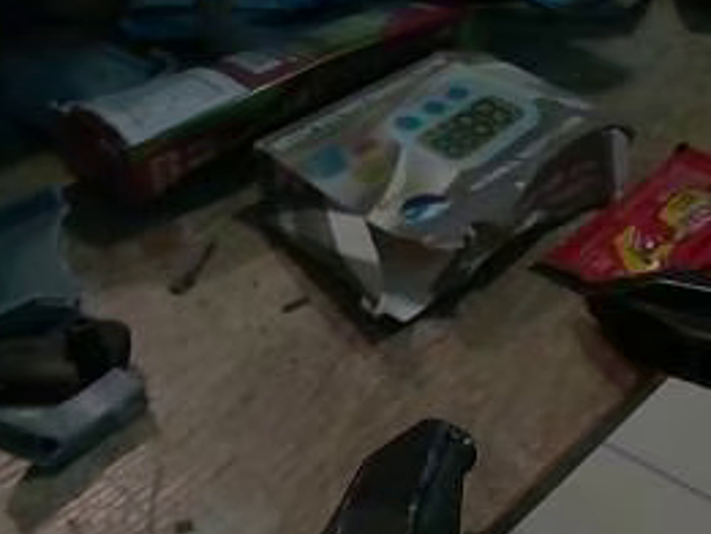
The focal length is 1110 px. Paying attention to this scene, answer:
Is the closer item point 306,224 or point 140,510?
point 140,510

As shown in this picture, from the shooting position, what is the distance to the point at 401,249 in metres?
0.29

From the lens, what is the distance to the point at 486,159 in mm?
320

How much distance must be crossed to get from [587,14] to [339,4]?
9.9 cm

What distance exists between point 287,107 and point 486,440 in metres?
0.13

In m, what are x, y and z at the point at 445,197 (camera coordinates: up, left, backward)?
(0.019, -0.025, -0.308)

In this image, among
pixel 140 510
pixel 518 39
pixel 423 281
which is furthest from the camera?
pixel 518 39

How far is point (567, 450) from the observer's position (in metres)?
0.26

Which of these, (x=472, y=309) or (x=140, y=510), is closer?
(x=140, y=510)

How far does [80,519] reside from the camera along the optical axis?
24.7cm

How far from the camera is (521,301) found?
0.30 metres

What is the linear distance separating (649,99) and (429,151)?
0.10 m

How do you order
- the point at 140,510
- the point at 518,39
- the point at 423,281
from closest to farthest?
the point at 140,510, the point at 423,281, the point at 518,39

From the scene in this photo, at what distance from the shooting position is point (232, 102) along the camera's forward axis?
33.0 centimetres

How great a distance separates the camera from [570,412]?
26.5cm

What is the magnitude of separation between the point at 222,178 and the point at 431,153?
0.07 m

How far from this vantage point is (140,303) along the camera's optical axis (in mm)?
304

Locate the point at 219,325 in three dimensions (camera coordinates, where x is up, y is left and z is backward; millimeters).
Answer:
(-15, 33, -296)

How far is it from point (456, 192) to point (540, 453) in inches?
3.35

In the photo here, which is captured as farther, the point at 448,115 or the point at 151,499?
the point at 448,115

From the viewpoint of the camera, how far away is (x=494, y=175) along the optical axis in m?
0.31

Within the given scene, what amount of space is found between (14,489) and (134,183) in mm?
98

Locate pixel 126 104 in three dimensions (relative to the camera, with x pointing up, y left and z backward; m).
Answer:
(0.044, 0.061, -0.325)
